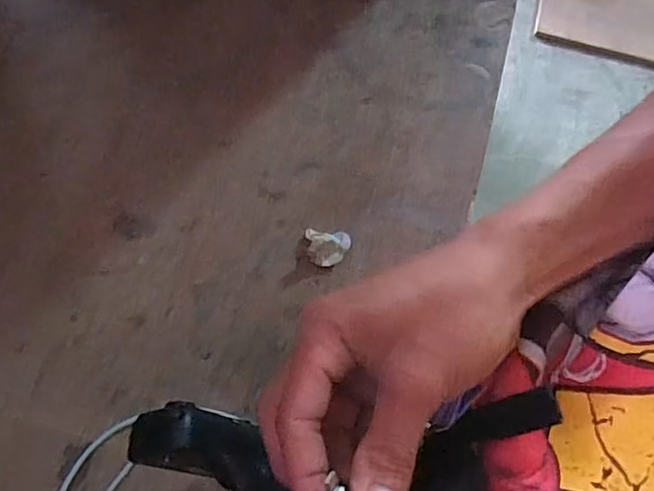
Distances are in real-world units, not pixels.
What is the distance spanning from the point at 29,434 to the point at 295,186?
0.288m

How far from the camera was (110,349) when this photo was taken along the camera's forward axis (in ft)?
1.538

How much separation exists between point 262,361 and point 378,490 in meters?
0.250

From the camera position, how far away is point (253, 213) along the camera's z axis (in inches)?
19.78

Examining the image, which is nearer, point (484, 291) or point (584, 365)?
point (484, 291)

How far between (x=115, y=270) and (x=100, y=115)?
0.151 meters

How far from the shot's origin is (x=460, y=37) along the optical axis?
0.564 m

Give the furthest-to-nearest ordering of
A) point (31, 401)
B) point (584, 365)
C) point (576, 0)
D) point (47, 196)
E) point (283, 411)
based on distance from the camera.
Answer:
point (576, 0)
point (47, 196)
point (31, 401)
point (584, 365)
point (283, 411)

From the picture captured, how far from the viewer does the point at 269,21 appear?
569 mm

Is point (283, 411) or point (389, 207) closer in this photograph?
point (283, 411)

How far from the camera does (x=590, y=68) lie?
1.556m

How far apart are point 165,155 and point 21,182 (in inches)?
4.97

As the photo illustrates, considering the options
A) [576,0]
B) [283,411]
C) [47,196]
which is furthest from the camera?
[576,0]

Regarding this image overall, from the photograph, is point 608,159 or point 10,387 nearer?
point 608,159

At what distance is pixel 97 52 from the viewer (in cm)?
54.7

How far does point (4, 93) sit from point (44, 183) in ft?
0.344

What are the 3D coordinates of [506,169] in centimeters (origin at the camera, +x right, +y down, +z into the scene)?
(45.9, -19.4, 148.0)

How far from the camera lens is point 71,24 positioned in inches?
21.74

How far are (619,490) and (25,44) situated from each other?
590 mm

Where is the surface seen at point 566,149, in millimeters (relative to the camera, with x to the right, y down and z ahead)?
(622, -250, 1500)

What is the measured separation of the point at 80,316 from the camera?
0.474 m

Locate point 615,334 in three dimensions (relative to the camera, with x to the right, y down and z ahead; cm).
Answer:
(13.2, 4.1, 26.5)

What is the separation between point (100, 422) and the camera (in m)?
0.451
